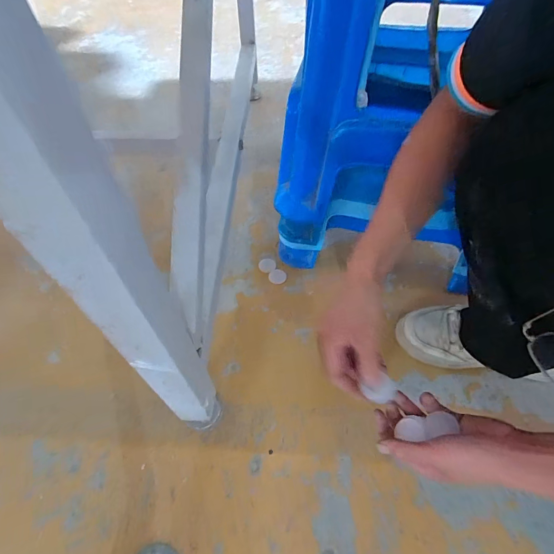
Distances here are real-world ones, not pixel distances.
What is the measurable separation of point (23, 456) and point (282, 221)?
50.8cm

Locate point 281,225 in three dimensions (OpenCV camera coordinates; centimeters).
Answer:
(0.8, -8.8, 58.1)

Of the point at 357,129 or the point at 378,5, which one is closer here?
the point at 378,5

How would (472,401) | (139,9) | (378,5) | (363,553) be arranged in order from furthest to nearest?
(139,9)
(472,401)
(363,553)
(378,5)

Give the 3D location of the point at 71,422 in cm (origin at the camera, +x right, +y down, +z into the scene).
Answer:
(-29.5, 20.9, 48.3)

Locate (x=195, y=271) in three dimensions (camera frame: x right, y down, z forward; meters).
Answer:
(-0.088, -0.006, 0.365)

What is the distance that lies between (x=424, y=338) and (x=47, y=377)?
57.2 centimetres

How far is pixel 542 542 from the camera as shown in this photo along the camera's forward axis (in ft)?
1.307

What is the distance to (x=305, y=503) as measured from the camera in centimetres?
42.4

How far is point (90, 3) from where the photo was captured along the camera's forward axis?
1.596 meters

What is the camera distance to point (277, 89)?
3.493 ft

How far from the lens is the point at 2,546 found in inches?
15.88

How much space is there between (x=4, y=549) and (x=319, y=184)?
0.601m

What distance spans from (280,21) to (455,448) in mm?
1657

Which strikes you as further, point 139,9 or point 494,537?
point 139,9

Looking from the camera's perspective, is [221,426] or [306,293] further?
[306,293]

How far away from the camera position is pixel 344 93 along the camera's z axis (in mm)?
399

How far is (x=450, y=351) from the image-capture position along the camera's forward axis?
1.584 feet

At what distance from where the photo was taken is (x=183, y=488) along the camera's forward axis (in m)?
0.428

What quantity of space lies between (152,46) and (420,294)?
135.2 centimetres

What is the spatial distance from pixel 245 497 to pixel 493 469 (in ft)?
0.946

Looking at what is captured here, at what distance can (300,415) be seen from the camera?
493 millimetres

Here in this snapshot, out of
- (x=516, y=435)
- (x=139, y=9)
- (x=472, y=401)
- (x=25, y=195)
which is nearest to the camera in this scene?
(x=25, y=195)
